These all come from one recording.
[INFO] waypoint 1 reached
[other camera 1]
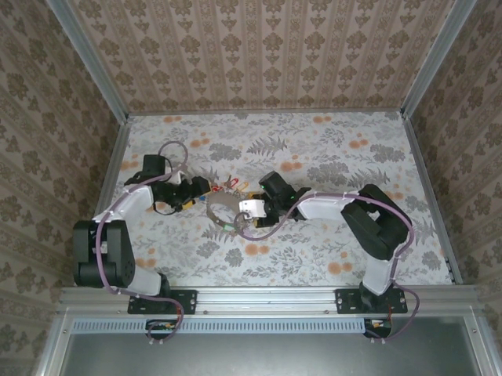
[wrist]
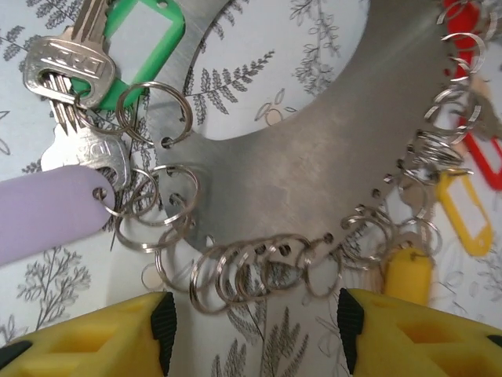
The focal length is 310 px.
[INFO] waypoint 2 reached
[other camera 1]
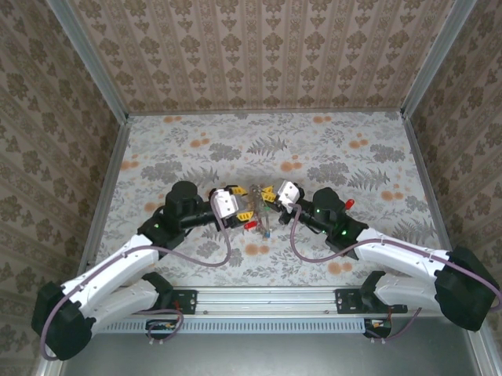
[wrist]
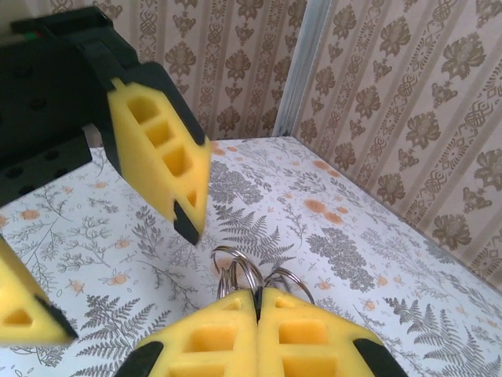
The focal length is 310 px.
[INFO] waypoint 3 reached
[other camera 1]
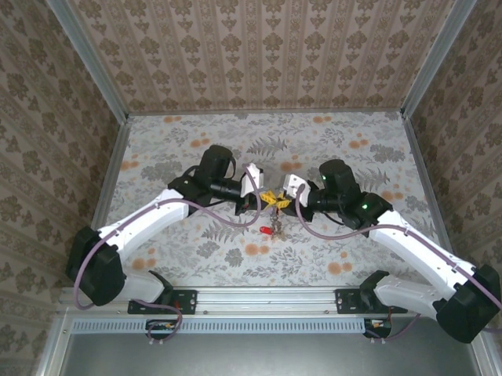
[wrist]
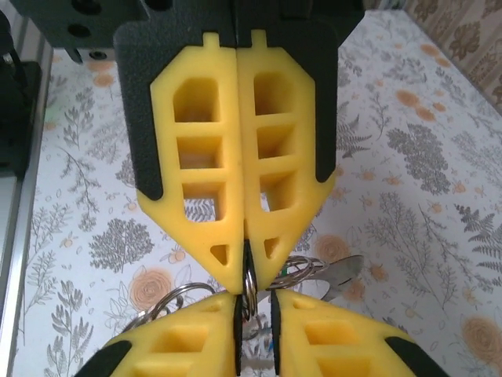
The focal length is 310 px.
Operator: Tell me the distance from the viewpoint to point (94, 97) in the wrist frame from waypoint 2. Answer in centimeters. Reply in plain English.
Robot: Looks like 12.5 cm.
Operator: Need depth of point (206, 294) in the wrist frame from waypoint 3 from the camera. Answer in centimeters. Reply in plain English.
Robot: Approximately 29.8 cm.
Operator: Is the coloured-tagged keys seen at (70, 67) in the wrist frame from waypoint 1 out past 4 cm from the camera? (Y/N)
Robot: Y
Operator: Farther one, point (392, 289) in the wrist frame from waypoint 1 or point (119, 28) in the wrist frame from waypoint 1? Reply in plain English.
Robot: Point (392, 289) in the wrist frame from waypoint 1, I'd say.
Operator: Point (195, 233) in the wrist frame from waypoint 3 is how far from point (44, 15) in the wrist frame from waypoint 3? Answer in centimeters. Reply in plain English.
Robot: Approximately 6.7 cm.
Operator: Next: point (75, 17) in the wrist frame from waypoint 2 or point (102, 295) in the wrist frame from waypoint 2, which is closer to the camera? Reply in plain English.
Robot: Point (75, 17) in the wrist frame from waypoint 2 is closest.
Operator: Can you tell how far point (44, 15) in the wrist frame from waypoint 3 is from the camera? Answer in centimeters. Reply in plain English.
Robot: Close to 7.7 cm.
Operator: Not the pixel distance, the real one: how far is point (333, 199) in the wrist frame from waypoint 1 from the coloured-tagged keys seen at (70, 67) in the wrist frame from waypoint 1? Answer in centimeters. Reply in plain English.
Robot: Somewhere around 10.6 cm.
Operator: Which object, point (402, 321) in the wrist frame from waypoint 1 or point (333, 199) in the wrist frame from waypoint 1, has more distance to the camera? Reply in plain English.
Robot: Looks like point (333, 199) in the wrist frame from waypoint 1.
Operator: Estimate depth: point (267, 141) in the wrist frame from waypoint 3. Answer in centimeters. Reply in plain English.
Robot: Roughly 8.4 cm from the viewpoint.
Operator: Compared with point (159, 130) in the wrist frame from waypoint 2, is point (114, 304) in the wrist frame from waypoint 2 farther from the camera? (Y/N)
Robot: Y
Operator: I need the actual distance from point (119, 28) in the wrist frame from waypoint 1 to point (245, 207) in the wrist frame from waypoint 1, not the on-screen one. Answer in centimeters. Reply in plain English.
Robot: Around 7.6 cm, point to point.
